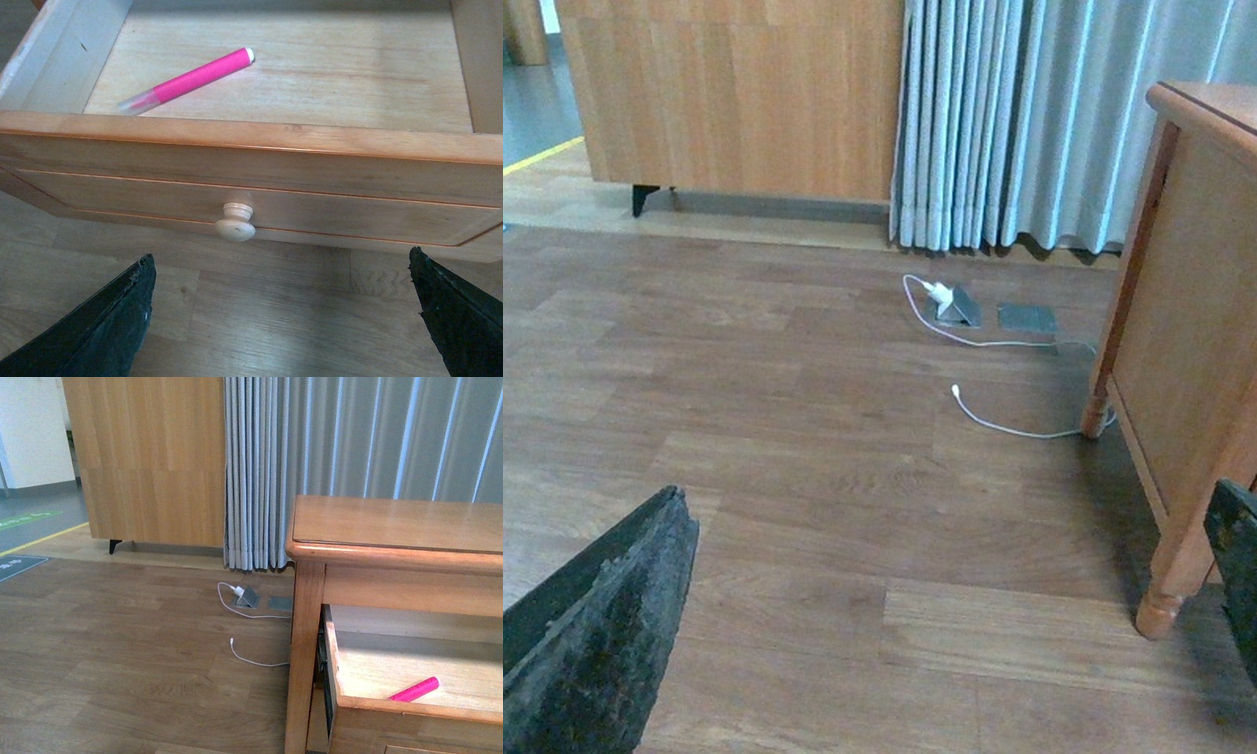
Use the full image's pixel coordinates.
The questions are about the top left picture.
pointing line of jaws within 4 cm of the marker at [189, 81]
no
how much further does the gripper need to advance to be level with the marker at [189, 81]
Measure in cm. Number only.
21.8
